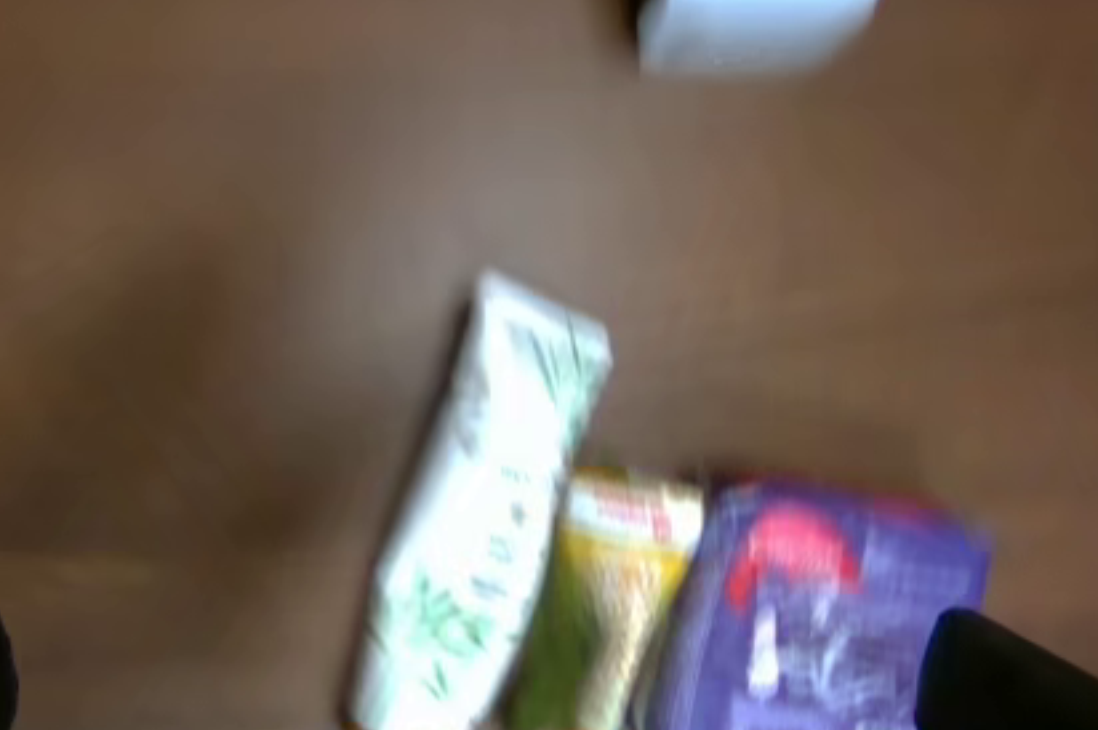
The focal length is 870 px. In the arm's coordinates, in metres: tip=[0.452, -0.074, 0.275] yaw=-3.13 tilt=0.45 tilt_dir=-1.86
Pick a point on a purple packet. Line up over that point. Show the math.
Purple packet: pixel (830, 574)
Going straight down, the gripper lands at: (353, 409)
Offset right in the image ≈ 0.192 m
Offset up in the image ≈ -0.061 m
Image right, in the arm's axes = (cos(yaw), sin(yaw)) = (cos(-3.13), sin(-3.13)) = (-1.000, -0.012)
Image up, in the arm's axes = (-sin(yaw), cos(yaw)) = (0.012, -1.000)
Move = offset right · image right + offset up · image up = 0.192 · (-1.000, -0.012) + (-0.061) · (0.012, -1.000) = (-0.193, 0.059) m
Target = tip + move = (0.452, -0.074) + (-0.193, 0.059) = (0.259, -0.015) m
Length of the move = √((-0.193)² + 0.059²) = 0.202 m
Lined up before moving (within 0.02 m)? 0.202 ≥ 0.02, so no
